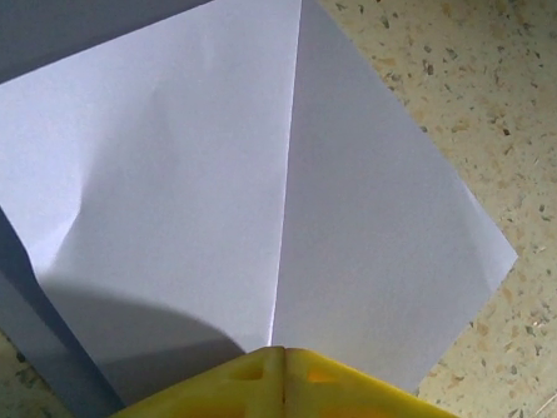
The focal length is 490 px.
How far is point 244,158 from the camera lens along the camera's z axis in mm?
103

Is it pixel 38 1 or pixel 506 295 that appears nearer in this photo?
pixel 38 1

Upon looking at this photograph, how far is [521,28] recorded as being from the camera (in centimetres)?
14.2

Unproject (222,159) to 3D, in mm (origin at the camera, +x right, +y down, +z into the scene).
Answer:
(-12, -10, 101)

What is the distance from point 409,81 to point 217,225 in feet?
0.209

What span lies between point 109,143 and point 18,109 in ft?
0.057

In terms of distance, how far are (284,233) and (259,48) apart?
0.140 feet

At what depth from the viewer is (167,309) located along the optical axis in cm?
9.1

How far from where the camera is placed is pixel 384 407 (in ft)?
0.231

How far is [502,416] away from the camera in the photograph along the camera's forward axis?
111 millimetres

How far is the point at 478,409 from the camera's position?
0.360ft

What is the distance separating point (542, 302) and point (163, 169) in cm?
9.8

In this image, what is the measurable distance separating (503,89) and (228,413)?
113mm

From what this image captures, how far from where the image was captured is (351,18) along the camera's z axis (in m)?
0.122

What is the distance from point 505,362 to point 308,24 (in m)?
0.093

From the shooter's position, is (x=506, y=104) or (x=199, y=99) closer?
(x=199, y=99)

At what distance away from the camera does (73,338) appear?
0.086m

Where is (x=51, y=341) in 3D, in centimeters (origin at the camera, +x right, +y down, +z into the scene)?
(-4.0, 2.3, 8.5)

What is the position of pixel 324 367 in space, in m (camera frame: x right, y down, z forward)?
(0.008, 0.027, 0.083)

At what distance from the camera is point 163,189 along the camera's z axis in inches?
3.73
